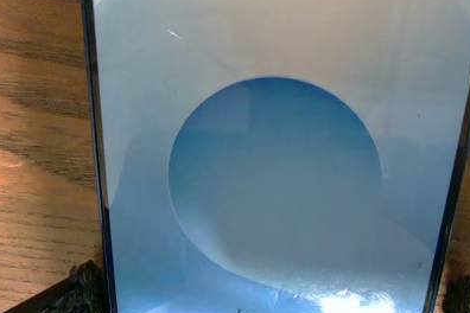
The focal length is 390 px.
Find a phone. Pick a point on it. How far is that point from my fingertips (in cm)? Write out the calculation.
Where the fingertips would meet: at (272, 297), depth ≈ 9.5 cm
Phone: at (289, 59), depth ≈ 7.3 cm
Forward = object depth - fingertip depth = 7.3 - 9.5 = -2.2 cm
Right of the fingertips ≈ 0.3 cm
Down from the fingertips ≈ -5.3 cm
Total distance = √(forward² + right² + down²) = √((-2.2)² + 0.3² + (-5.3)²) = 5.7 cm
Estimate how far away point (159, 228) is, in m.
0.085
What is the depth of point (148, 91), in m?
0.075
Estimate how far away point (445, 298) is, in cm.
9.7
